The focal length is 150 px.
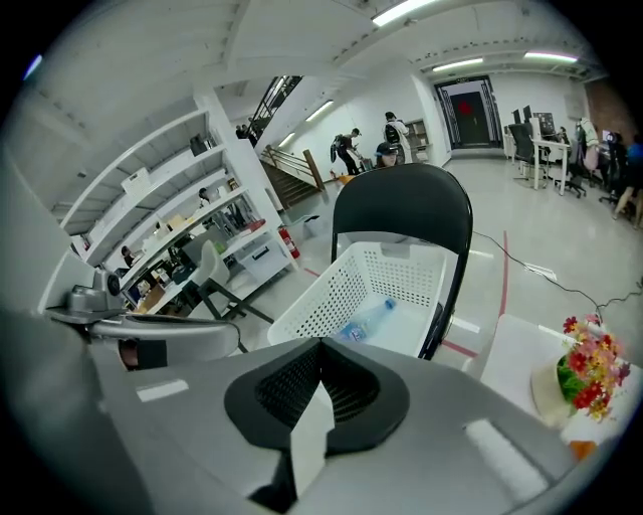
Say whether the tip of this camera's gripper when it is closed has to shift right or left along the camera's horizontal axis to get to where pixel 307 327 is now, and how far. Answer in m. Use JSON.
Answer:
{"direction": "left", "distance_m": 0.028}

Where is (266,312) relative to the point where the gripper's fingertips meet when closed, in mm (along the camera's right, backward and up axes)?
(-507, -1222, -413)

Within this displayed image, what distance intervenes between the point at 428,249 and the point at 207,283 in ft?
3.409

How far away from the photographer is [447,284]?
0.817 m

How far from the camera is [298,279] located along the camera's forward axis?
1.560m

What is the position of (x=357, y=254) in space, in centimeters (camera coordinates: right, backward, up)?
(10.5, -44.6, 2.1)

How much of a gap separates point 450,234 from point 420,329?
0.853 ft

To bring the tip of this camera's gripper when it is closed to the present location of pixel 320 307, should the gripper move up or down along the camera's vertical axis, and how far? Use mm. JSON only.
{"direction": "down", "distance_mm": 62}

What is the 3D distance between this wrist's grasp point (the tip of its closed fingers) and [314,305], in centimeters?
26.4

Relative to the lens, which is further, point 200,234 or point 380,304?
point 200,234

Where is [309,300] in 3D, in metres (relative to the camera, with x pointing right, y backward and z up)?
(-0.029, -0.354, -0.090)

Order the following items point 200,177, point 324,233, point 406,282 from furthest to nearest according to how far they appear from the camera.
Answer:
point 324,233 → point 200,177 → point 406,282

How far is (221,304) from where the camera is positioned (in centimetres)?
88.7

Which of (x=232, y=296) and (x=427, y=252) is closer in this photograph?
(x=427, y=252)

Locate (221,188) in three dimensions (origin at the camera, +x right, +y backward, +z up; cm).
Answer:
(-89.6, -113.2, 65.7)

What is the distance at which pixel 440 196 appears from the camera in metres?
0.266

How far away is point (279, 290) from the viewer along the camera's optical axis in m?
1.536

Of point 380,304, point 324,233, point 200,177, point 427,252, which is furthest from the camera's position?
point 324,233

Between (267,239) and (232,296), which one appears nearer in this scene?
(232,296)

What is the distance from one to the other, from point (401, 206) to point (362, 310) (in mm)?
338

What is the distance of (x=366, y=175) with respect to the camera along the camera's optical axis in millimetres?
413

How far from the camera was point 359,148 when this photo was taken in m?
3.669

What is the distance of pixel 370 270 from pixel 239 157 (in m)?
1.786

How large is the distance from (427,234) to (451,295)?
0.150 m

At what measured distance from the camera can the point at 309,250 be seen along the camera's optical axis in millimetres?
1963

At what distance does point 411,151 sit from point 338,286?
3.975 meters

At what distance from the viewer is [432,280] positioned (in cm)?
32.3
